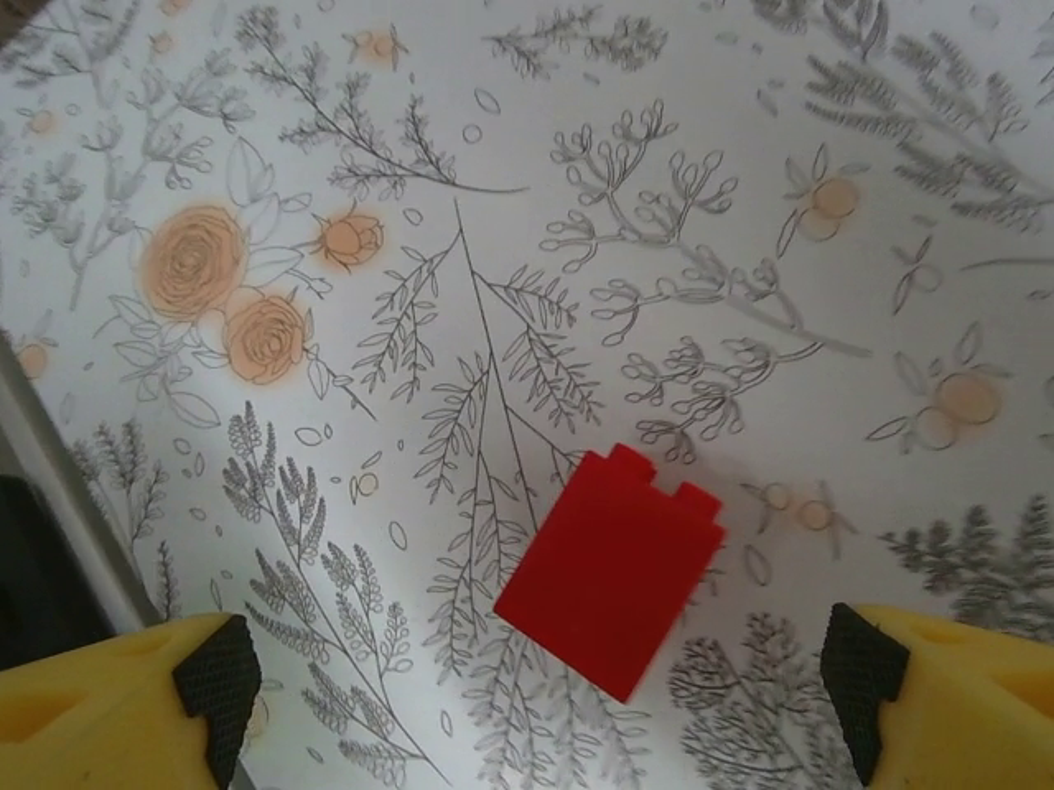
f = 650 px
the red lego width estimate (cm) = 3.1
